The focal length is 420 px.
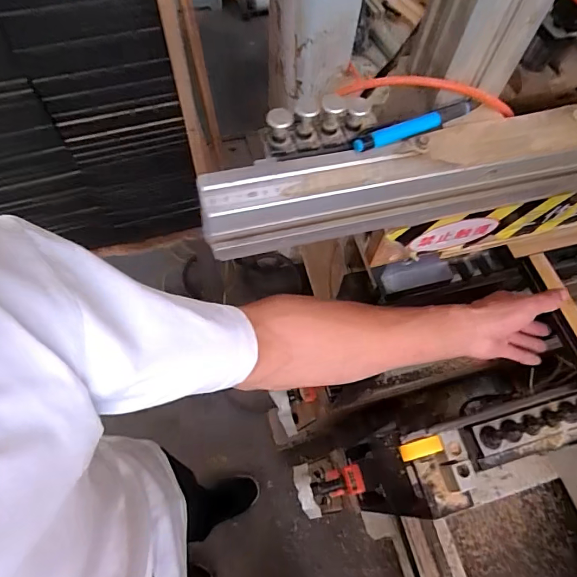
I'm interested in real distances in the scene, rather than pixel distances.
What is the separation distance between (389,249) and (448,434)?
0.826 ft

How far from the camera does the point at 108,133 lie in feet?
2.252

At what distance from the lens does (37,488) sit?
0.681ft

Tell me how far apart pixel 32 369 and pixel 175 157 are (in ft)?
2.109

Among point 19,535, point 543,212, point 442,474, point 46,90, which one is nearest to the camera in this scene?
point 19,535

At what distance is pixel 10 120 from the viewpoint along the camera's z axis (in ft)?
2.013

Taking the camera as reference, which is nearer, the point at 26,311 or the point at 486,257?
the point at 26,311

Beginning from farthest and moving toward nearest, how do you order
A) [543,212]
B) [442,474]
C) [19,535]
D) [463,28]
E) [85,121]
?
[85,121] → [442,474] → [543,212] → [463,28] → [19,535]

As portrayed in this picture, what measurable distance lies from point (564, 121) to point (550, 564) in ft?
5.094

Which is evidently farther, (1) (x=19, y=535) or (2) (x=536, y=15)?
(2) (x=536, y=15)

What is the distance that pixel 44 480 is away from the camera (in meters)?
0.212

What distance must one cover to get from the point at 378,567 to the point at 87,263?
1418mm

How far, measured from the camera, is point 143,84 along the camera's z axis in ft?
2.060

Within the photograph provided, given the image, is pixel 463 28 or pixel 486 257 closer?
pixel 463 28

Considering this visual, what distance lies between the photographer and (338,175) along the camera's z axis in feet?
1.078

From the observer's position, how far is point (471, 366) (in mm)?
1052

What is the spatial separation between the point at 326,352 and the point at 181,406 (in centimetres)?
117.2

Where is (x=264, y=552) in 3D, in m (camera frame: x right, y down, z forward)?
(-0.070, 0.797, 1.342)

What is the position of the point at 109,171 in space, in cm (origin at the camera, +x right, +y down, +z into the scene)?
(-32.3, -21.5, 75.7)

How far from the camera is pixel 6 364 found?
0.199 metres

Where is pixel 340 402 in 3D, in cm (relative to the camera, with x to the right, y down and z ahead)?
(12.7, 27.1, 103.8)

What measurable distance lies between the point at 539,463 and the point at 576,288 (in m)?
0.877

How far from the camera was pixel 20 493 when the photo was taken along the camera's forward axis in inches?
7.80
